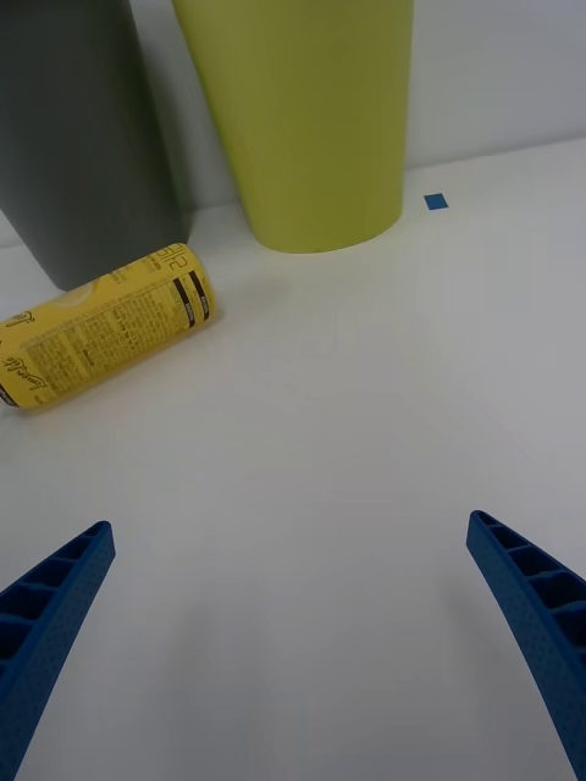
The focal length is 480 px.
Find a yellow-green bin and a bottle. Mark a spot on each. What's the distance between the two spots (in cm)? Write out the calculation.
Yellow-green bin: pixel (305, 111), depth ≈ 35.9 cm
Bottle: pixel (103, 323), depth ≈ 33.3 cm
Gap in the image plane ≈ 21.7 cm
Depth gap = 35.9 − 33.3 = 2.6 cm
Distance = √(gap in the image plane² + depth gap²) = √(21.7² + 2.6²) = 21.9 cm
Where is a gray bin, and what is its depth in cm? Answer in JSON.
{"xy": [72, 134], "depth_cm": 37.9}
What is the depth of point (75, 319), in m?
0.327
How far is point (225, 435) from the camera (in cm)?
29.9
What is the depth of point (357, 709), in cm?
18.0
